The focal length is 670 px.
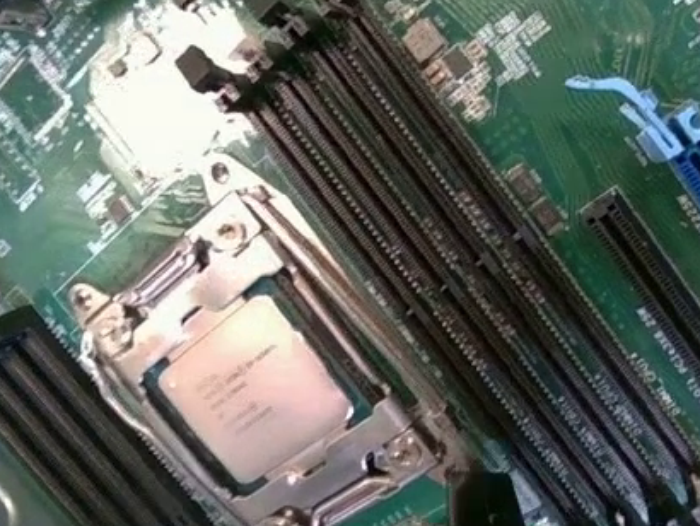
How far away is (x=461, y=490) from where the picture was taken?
0.136 m

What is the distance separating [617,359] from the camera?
0.475 ft

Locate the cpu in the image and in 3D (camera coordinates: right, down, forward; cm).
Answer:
[253, 393], at (-2.4, 3.3, 17.2)

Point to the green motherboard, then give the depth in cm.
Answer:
(600,118), 13.9 cm

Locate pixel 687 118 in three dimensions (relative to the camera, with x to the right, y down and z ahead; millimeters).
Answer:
(62, -27, 119)

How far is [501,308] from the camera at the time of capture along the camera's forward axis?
0.150 meters

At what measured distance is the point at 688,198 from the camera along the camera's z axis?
13.7 cm

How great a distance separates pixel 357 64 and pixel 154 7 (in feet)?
0.168

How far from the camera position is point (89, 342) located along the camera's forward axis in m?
0.189

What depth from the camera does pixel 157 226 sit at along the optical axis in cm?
17.9

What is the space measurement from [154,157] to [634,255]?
0.117 metres

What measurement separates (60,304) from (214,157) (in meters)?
0.066

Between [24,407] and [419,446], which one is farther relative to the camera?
[24,407]

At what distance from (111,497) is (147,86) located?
11.9 cm

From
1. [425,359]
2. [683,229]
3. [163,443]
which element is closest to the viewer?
[683,229]

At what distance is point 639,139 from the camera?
0.446ft

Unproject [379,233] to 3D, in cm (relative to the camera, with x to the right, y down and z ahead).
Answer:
(0.7, -0.7, 15.8)

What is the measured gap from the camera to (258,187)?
166 mm

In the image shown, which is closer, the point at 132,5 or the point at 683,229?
the point at 683,229
